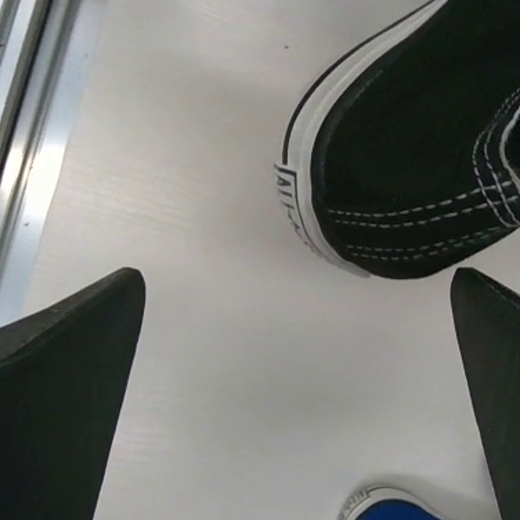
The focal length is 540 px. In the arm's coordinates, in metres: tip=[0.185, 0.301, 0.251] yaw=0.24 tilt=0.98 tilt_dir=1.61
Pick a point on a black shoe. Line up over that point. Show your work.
Black shoe: at (490, 136)
Where the gripper would land: (200, 263)
Gap right in the image ≈ 0.052 m
Gap up in the image ≈ 0.041 m
Image right, in the arm's axes = (cos(yaw), sin(yaw)) = (cos(0.24), sin(0.24)) = (0.971, 0.238)
Image up, in the arm's axes = (-sin(yaw), cos(yaw)) = (-0.238, 0.971)
Move = gap right × image right + gap up × image up = 0.052 × (0.971, 0.238) + 0.041 × (-0.238, 0.971) = (0.041, 0.052) m
Goal = tip + move = (0.185, 0.301) + (0.041, 0.052) = (0.226, 0.353) m
Length of the move = √(0.041² + 0.052²) = 0.066 m
Lined up already (within 0.02 m)? 0.066 ≥ 0.02, so no
